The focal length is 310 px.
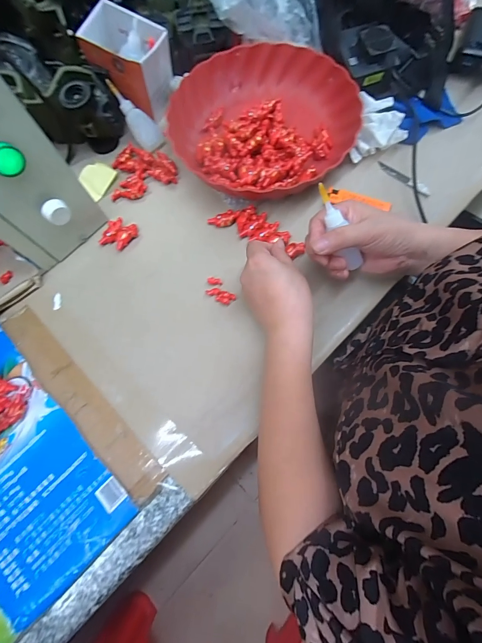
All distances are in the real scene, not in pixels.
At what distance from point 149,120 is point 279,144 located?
190 millimetres

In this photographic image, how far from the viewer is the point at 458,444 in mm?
170

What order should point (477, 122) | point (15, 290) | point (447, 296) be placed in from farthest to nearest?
point (477, 122), point (15, 290), point (447, 296)

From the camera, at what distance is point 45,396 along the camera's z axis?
347mm

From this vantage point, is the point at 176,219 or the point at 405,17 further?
the point at 405,17

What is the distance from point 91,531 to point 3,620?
100 millimetres

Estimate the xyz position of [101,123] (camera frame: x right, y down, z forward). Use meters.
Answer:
(-0.191, -0.271, 0.420)

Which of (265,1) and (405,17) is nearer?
(265,1)

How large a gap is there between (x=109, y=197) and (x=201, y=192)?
13.0 centimetres

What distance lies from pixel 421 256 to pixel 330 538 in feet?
0.904

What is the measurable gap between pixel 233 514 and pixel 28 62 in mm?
1178

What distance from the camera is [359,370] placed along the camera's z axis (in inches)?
11.03

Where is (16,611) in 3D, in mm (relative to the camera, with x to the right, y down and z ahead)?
(-208, 270, 285)

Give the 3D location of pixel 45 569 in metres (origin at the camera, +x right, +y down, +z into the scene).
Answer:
(-0.187, 0.238, 0.294)

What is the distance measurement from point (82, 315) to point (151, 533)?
0.831ft

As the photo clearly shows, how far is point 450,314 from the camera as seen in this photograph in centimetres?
22.9

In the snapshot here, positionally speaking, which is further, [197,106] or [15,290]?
[197,106]

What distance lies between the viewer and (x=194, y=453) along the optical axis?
1.049ft

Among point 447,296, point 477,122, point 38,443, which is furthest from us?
point 477,122

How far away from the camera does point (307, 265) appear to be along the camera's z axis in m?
0.371

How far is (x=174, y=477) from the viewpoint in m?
0.319

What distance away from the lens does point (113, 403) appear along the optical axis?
1.122ft

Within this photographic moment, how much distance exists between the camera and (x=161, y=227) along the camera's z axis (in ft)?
1.356
